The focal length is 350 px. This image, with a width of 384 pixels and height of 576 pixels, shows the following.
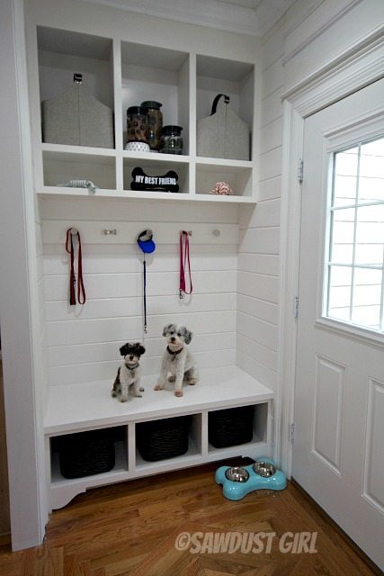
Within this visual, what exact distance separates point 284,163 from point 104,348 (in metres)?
1.58

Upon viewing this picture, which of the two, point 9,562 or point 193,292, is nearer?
point 9,562

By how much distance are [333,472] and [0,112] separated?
2195 millimetres

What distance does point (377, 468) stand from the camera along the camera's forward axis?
1.45m

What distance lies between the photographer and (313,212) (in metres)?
1.76

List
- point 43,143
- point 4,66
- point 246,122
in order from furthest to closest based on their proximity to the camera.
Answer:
point 246,122, point 43,143, point 4,66

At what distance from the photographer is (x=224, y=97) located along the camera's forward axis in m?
2.16

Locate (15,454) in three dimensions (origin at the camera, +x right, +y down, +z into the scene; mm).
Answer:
(-788, 742, 1564)

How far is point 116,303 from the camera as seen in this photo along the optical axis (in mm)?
2297

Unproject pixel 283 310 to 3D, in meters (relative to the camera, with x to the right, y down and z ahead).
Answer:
(0.52, 0.13, 2.00)

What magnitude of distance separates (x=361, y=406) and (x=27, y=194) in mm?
1730

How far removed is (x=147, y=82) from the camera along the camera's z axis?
219 cm

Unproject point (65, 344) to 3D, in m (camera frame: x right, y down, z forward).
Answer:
(-0.80, 0.35, 2.21)

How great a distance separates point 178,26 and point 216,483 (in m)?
2.59

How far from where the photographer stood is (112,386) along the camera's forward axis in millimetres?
2193

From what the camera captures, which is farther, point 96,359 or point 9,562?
point 96,359

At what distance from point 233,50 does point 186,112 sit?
17.2 inches

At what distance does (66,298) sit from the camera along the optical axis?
7.16 feet

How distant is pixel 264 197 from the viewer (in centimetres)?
213

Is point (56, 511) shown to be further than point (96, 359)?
No

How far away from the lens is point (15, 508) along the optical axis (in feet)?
5.19

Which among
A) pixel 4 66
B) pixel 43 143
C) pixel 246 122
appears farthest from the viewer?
pixel 246 122

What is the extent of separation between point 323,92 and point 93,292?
1670 millimetres
